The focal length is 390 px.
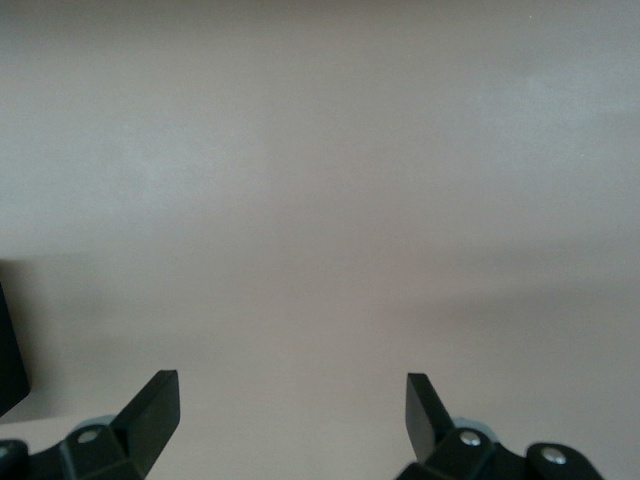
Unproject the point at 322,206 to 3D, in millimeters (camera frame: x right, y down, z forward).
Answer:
(0, -48, 536)

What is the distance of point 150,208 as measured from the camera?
54.6cm

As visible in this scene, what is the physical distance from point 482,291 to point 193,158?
1.454 feet

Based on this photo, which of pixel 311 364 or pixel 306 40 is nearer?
pixel 306 40

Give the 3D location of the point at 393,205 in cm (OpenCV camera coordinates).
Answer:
(9.7, -4.9, 53.1)

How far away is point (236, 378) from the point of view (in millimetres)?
570

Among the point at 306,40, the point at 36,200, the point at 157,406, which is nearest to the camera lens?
the point at 157,406

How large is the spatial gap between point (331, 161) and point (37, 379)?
550 mm

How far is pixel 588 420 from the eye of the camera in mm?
555

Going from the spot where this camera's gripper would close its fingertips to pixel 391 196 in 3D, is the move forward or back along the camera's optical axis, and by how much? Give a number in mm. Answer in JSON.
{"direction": "forward", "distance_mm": 366}

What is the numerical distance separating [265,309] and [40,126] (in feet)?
1.34

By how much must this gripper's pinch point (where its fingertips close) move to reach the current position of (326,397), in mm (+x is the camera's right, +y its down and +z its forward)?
(17, 170, 403)

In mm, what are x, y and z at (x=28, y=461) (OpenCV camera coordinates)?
(-79, 59, 103)

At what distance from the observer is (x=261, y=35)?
1.678 feet

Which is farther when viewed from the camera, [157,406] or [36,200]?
[36,200]

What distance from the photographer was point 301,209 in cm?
53.7

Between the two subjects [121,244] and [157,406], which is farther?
[121,244]

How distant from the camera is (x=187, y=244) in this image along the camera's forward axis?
55.0cm

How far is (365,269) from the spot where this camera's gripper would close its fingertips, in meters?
0.39

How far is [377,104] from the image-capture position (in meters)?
0.52

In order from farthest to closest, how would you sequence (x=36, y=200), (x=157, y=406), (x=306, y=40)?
1. (x=36, y=200)
2. (x=306, y=40)
3. (x=157, y=406)

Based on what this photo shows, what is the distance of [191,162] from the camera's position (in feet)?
1.76

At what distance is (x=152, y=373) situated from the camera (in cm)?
57.4

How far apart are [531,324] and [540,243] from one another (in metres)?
0.12

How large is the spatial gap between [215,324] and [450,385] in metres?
0.35

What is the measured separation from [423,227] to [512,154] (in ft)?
0.50

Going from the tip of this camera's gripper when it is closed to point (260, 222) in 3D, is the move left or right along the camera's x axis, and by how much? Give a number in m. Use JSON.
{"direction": "left", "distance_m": 0.076}
